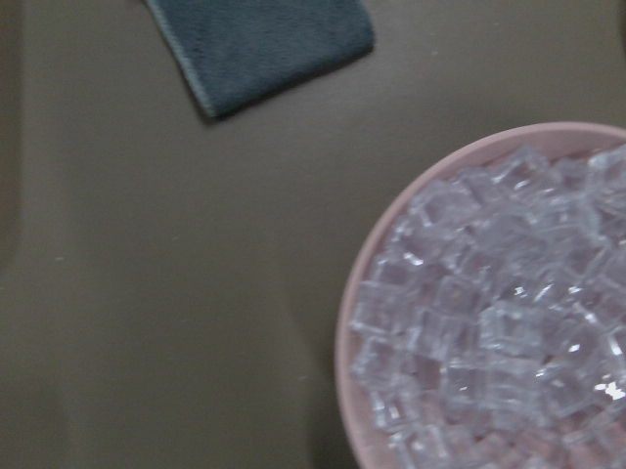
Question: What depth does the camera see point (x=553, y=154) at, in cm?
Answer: Maybe 22.2cm.

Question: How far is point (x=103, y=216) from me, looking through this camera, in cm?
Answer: 29.6cm or so.

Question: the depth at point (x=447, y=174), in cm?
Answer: Maybe 21.2cm.

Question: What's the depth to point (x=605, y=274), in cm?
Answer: Its depth is about 23.1cm.

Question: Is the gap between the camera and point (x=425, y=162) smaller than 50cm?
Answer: Yes.

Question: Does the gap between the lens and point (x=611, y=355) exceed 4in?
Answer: Yes.

